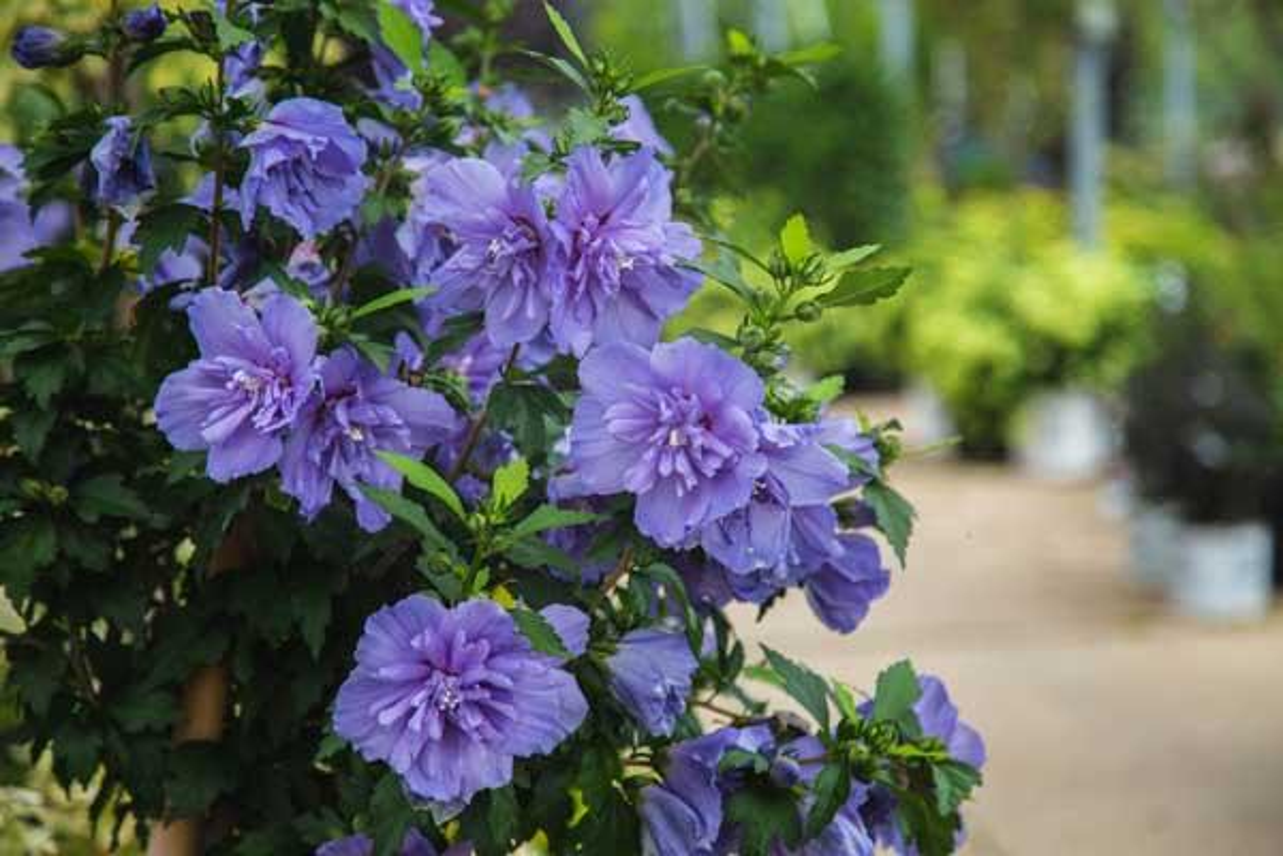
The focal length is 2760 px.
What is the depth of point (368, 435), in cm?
97.3
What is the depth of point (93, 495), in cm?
107.1
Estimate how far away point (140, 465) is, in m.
1.117
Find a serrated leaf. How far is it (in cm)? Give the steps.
Pixel: (426, 480)
Endpoints: (379, 452), (467, 512)
Apparent span = sqrt((467 - 379)^2 + (512 - 452)^2) = 107 px
Physical span: about 3.5 cm
Distance from the camera = focal length * physical span / apparent span = 2760 * 3.5 / 107 = 90.3 cm
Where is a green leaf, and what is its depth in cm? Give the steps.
Pixel: (552, 521)
Endpoints: (514, 527), (599, 514)
Apparent span = sqrt((599 - 514)^2 + (527 - 514)^2) = 86 px
Physical span: about 2.9 cm
Distance from the camera = focal length * physical span / apparent span = 2760 * 2.9 / 86 = 93.1 cm
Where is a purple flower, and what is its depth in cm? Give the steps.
Pixel: (454, 698)
Endpoints: (345, 681), (584, 715)
Apparent span = sqrt((584 - 345)^2 + (715 - 681)^2) = 241 px
Physical span: about 8.2 cm
Distance from the camera = focal length * physical span / apparent span = 2760 * 8.2 / 241 = 93.9 cm
